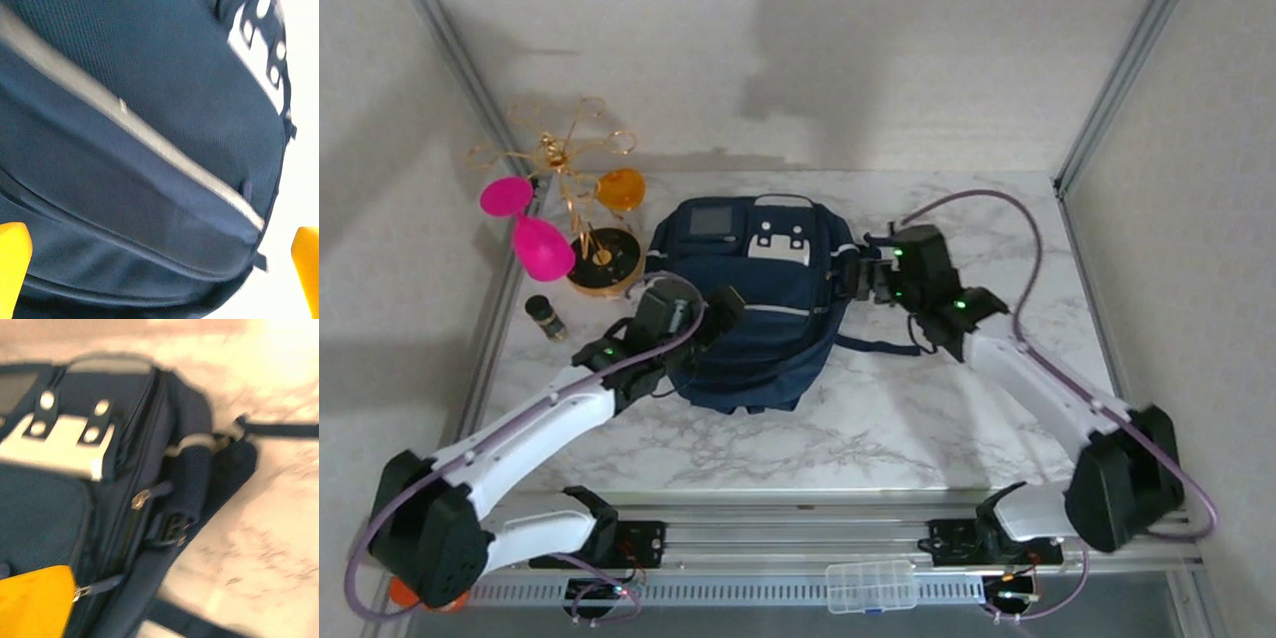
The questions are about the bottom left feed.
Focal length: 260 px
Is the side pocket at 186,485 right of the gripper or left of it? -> left
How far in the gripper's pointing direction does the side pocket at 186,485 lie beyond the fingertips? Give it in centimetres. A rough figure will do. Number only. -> 16
